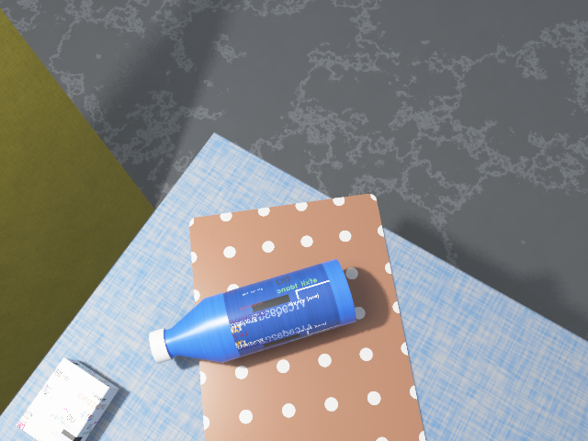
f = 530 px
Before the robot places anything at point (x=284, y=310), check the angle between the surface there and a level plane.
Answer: roughly 13 deg
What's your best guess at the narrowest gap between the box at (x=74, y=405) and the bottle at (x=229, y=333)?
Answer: roughly 1.9 inches
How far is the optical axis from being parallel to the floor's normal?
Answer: roughly 20 deg
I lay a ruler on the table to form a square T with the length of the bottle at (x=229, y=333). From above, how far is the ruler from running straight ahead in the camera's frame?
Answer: roughly 17 deg
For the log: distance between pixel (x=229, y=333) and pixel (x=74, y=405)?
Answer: roughly 6.2 inches
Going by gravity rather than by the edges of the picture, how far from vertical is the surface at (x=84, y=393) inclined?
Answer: roughly 90 deg
